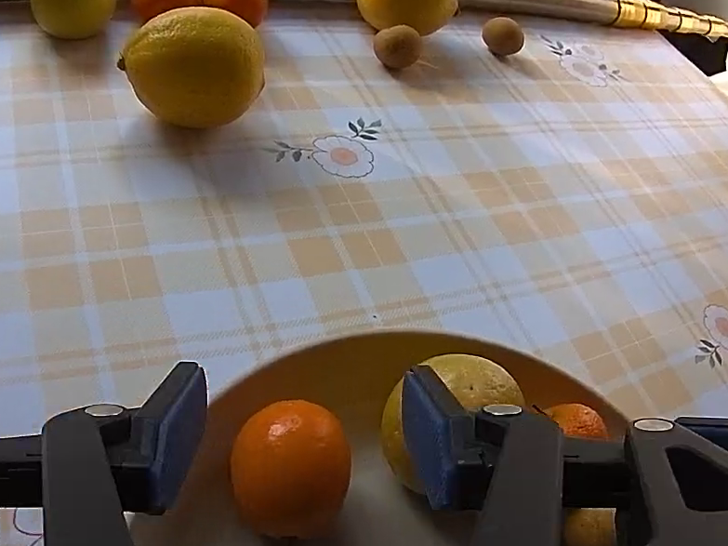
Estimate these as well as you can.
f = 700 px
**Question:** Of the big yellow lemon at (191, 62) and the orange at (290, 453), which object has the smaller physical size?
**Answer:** the orange

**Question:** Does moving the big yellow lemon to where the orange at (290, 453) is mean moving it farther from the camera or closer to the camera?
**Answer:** closer

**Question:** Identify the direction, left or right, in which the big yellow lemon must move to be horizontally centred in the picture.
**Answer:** right

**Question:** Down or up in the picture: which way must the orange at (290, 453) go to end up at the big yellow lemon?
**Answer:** up

